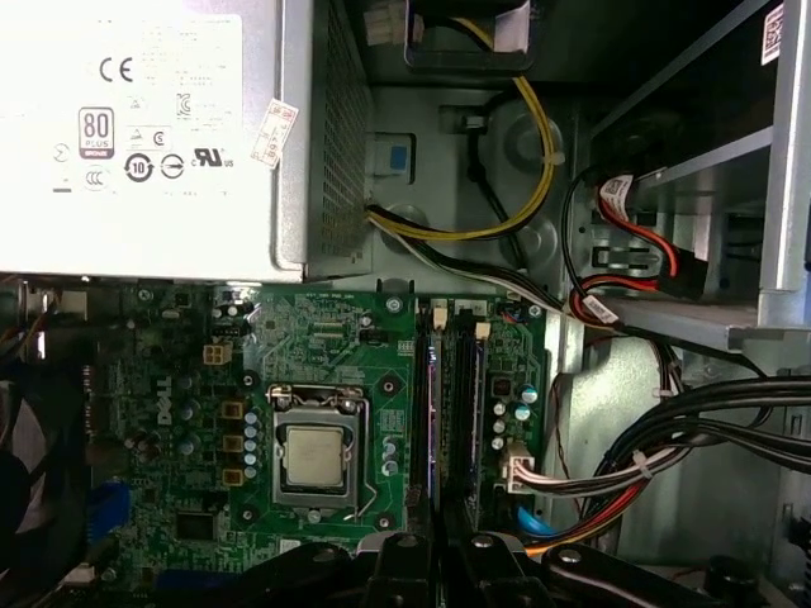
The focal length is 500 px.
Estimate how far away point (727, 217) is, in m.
0.256
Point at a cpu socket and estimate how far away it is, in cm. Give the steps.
Pixel: (317, 418)
Edges: (311, 509), (318, 386)
Size in pixels = √((318 - 311)² + (509 - 386)²) = 123 px
True size ≈ 6.6 cm
Depth = focal length · true size / size in pixels = 500 · 6.6 / 123 = 26.8 cm
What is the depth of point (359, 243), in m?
0.218
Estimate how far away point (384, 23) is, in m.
0.172
